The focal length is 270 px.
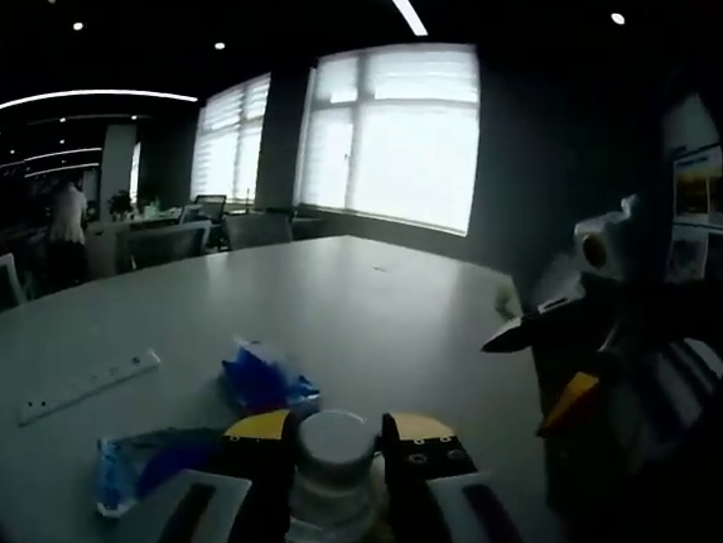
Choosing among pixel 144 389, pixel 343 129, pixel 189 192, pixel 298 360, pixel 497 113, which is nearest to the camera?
pixel 144 389

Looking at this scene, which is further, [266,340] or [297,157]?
[297,157]

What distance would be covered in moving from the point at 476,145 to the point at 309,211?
5.562 feet

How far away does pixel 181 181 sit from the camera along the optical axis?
3.616 m

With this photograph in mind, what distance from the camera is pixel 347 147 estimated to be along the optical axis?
7.582ft

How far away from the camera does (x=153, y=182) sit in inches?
146.62

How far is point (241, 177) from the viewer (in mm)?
3088

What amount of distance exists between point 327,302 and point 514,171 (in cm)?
164.0

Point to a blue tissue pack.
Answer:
(264, 374)

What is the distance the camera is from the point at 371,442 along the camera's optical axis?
3.36 inches

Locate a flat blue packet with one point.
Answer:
(138, 462)

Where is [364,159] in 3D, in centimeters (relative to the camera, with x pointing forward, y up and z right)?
(225.9, 100.4, 2.6)

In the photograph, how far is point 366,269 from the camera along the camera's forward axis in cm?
109.3

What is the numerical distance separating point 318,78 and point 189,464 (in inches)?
120.59

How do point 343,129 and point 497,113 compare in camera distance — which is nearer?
point 497,113

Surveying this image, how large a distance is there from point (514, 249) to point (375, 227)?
1.171 metres

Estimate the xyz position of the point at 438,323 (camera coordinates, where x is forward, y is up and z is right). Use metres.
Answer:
(0.684, -0.138, 0.206)

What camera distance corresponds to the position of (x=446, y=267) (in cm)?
126.2

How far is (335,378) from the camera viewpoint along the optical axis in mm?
440

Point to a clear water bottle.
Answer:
[332, 479]

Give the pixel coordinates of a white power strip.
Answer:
(87, 387)
